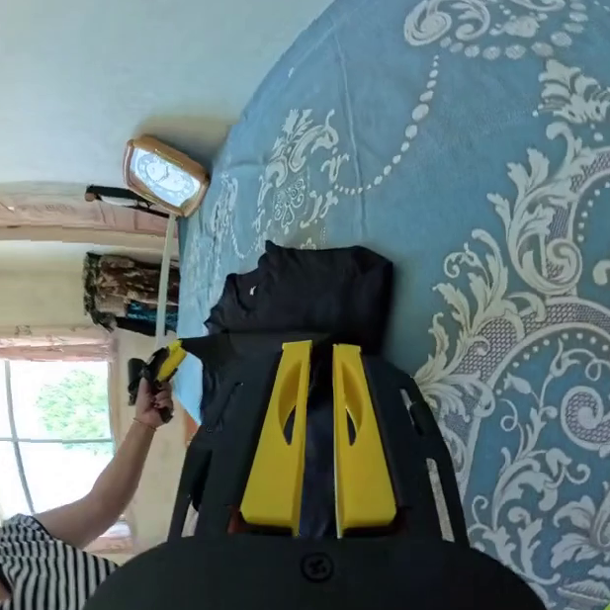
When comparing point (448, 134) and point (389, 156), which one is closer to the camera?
point (448, 134)

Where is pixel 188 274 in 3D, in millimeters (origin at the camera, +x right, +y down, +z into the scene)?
(-630, -180, 1446)

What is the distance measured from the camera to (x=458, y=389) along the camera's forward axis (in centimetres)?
23.3

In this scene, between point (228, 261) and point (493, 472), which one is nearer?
point (493, 472)

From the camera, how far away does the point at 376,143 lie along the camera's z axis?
380 mm

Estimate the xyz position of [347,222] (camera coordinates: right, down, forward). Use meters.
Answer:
(0.063, -0.126, 0.416)

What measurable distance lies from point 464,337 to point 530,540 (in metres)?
0.203

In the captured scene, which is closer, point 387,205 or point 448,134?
point 448,134

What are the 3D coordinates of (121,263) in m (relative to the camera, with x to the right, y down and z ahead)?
(-1.965, -0.511, 2.639)

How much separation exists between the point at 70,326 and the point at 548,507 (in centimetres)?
448.2

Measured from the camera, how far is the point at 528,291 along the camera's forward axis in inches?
7.50

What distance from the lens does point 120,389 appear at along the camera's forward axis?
3350 millimetres

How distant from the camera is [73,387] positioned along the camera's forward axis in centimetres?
314.1

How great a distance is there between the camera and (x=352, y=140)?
43.0 centimetres

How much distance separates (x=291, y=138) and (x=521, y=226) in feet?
1.886

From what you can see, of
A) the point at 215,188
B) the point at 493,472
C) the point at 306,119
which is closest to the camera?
the point at 493,472

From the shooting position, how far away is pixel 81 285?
3139 mm

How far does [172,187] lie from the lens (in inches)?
53.99

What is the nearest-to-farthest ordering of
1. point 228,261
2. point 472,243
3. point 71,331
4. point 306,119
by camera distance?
1. point 472,243
2. point 306,119
3. point 228,261
4. point 71,331

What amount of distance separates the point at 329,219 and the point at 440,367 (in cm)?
30.1

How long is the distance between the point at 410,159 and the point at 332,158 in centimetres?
18.8

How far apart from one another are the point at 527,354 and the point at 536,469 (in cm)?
9.9

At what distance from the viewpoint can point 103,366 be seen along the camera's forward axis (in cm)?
334.9
